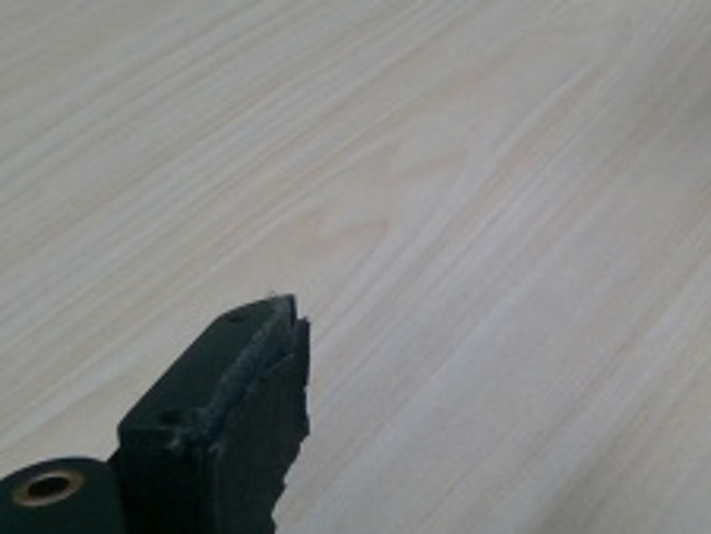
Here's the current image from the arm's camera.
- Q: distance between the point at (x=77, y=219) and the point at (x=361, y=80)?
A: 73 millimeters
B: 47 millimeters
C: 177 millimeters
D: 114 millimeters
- D
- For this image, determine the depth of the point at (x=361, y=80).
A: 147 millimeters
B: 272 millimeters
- B
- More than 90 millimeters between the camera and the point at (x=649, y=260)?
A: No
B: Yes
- B
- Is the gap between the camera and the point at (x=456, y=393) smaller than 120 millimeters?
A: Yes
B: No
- B
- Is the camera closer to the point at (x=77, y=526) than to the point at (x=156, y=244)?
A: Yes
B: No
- A
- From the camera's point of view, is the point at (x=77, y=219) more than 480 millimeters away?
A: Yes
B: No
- B
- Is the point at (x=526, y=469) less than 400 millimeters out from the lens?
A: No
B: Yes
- B
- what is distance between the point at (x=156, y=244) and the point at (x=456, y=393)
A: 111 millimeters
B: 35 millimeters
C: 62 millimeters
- A
